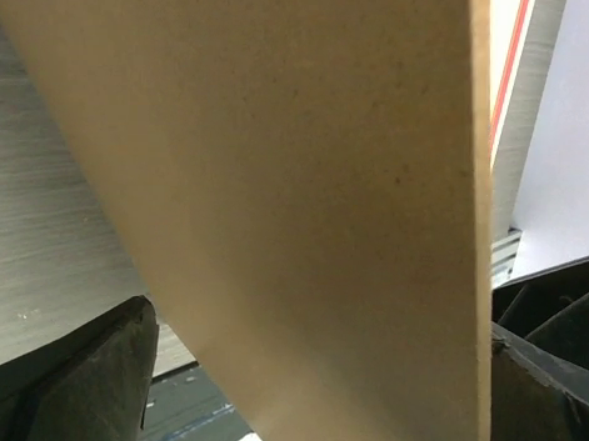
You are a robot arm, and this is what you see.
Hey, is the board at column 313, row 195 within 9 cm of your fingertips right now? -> Yes
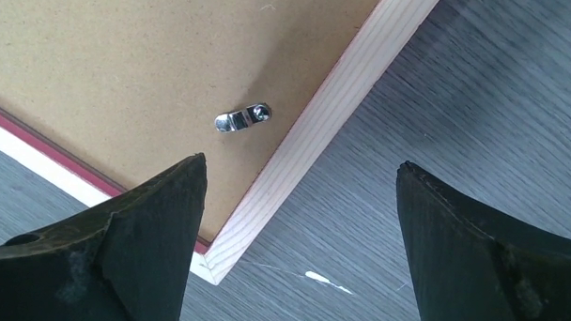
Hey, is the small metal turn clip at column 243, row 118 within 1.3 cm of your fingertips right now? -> No
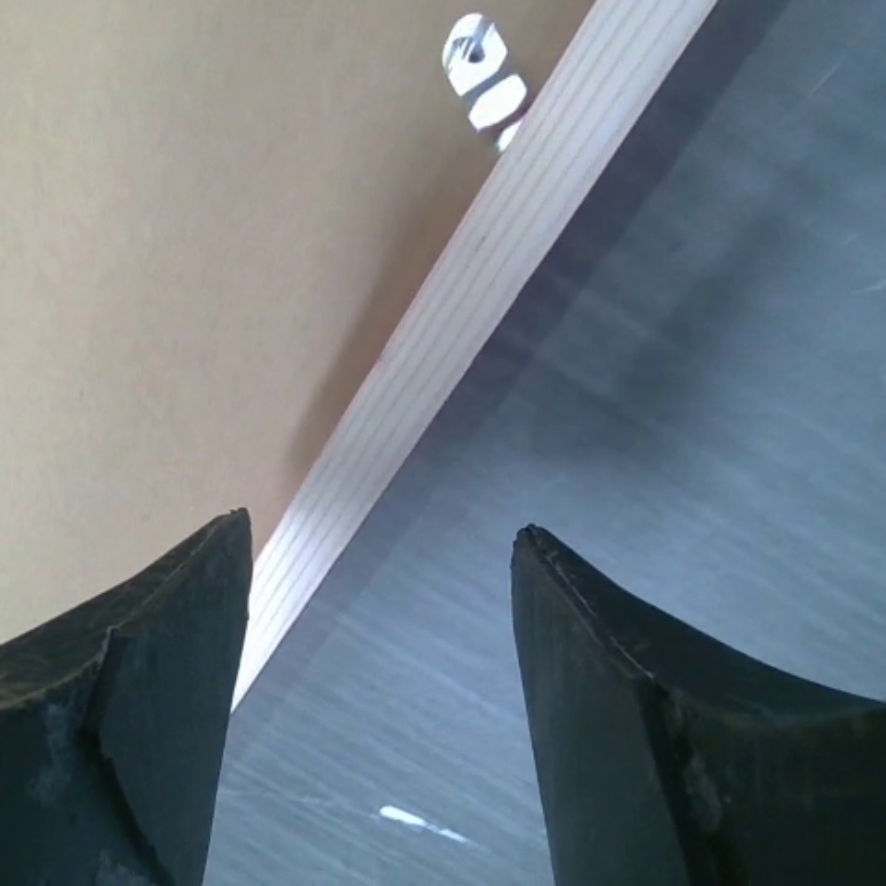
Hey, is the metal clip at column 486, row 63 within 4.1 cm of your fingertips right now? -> No
